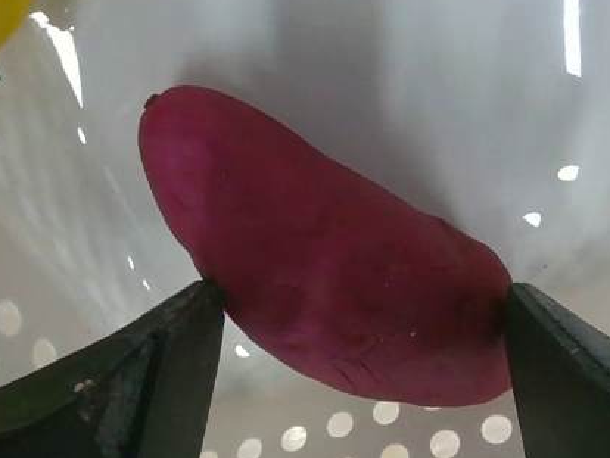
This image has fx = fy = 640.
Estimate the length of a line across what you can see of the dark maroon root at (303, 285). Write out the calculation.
True span ≈ 4.6 cm
Edges: (265, 350), (368, 178)
Span in the image = sqrt((368 - 265)^2 + (350 - 178)^2) = 200 px
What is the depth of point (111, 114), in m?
0.151
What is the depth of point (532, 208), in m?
0.178
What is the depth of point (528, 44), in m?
0.151
